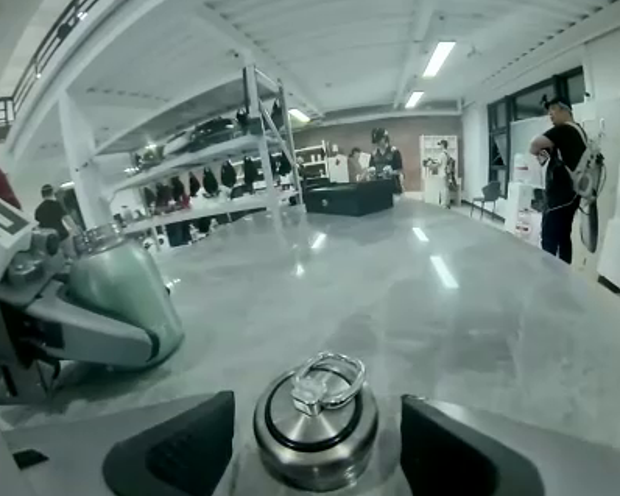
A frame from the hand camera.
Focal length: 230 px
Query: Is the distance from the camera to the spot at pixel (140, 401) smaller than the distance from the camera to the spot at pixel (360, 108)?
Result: yes
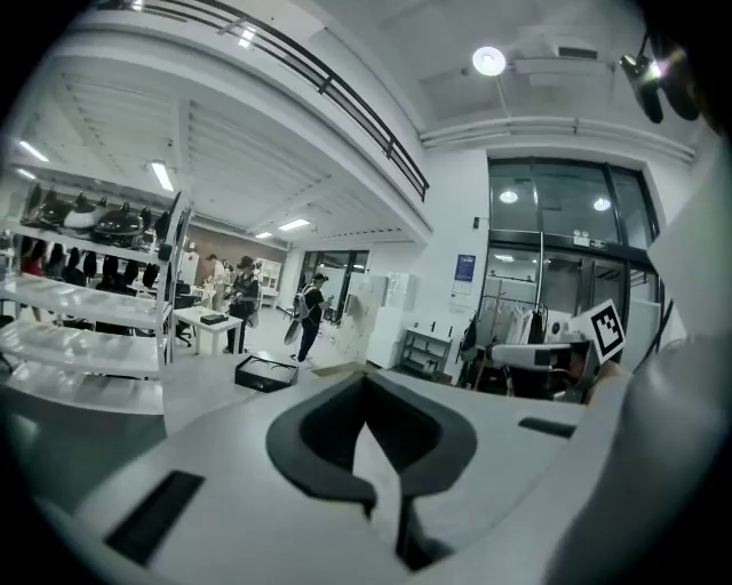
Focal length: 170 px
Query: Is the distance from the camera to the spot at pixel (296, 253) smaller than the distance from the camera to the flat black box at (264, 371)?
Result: no
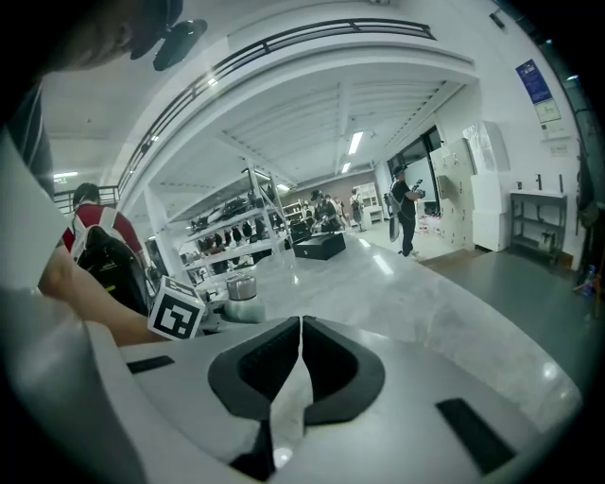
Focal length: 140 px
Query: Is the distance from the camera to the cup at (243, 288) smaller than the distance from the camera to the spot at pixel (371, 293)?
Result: yes
